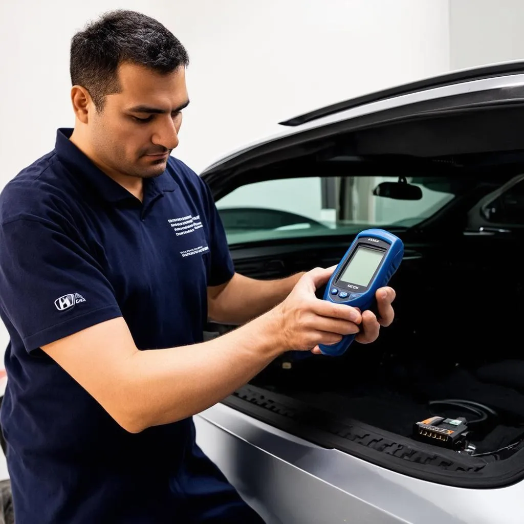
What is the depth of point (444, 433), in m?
0.959
